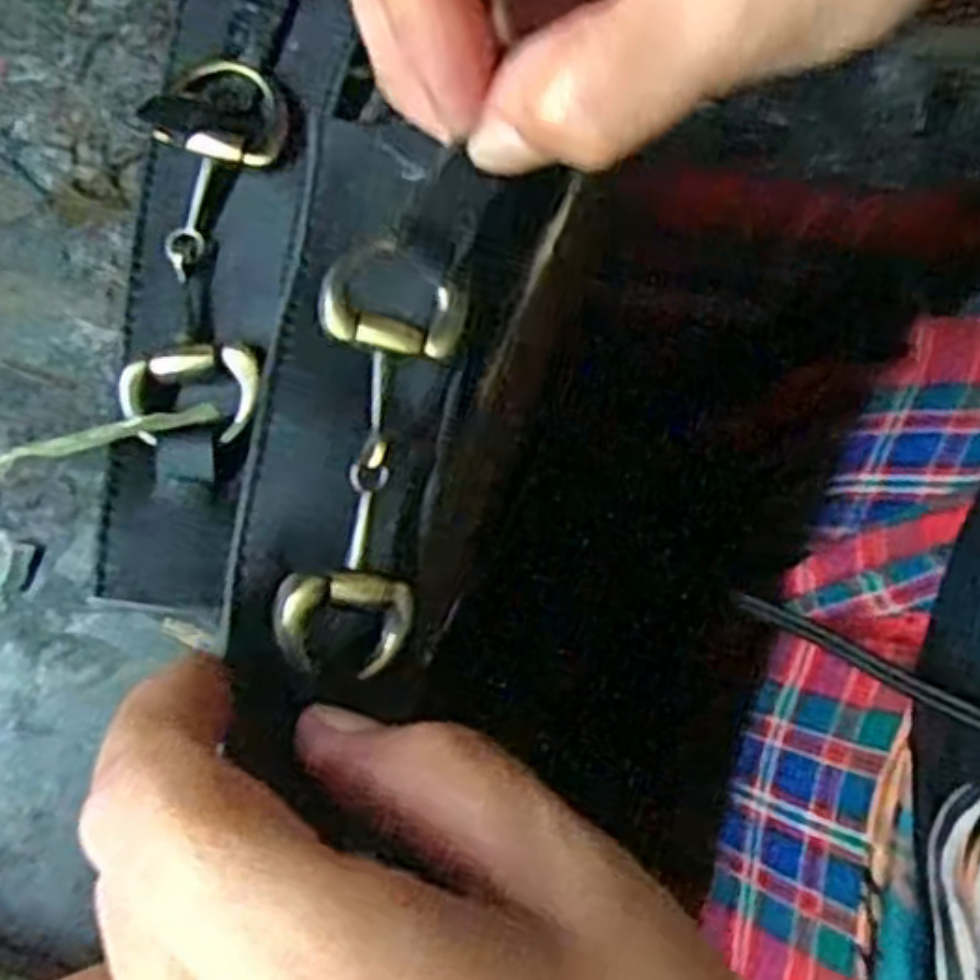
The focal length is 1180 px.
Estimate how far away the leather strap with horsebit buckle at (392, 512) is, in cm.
20.9
